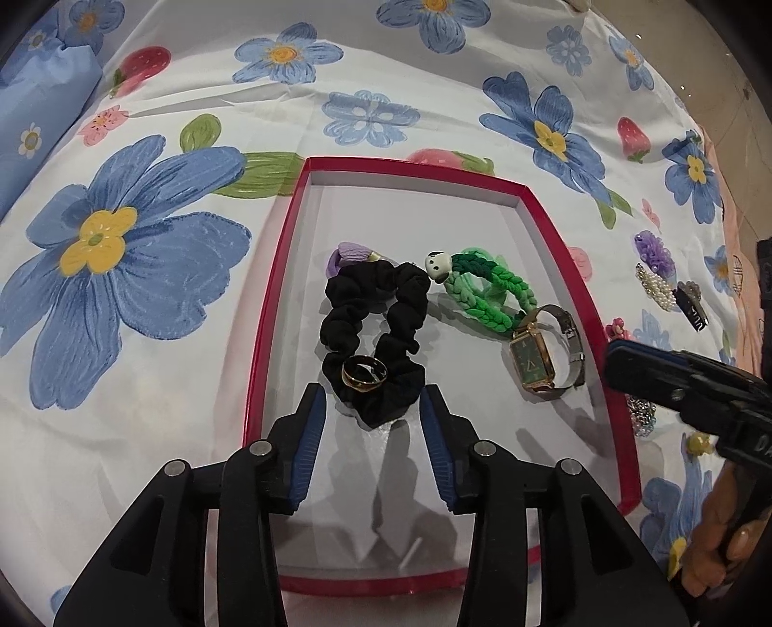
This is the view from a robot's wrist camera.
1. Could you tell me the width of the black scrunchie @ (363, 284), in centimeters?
It measures about 5.0 centimeters.
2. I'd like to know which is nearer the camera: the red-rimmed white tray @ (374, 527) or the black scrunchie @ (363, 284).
The nearer one is the red-rimmed white tray.
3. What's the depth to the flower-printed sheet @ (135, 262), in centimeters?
About 15.9 centimeters.
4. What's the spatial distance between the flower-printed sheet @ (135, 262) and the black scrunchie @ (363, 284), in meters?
My estimate is 0.165 meters.
